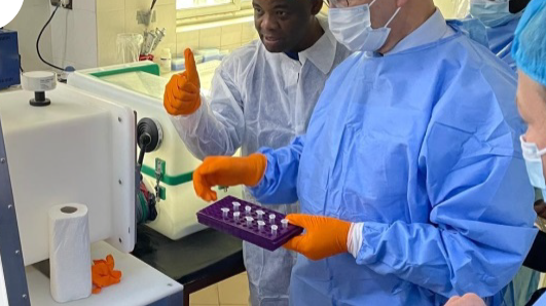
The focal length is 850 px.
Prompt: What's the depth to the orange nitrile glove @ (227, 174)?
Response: It's about 1.73 metres away.

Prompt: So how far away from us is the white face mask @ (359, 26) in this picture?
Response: 1.57 metres from the camera.

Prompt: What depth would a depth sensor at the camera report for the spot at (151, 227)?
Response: About 1.98 metres.

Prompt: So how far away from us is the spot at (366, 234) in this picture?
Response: It's roughly 1.47 metres from the lens.

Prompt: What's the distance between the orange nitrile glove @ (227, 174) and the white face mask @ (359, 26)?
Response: Just about 0.40 metres.

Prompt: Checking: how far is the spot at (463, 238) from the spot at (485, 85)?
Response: Around 0.26 metres, point to point.

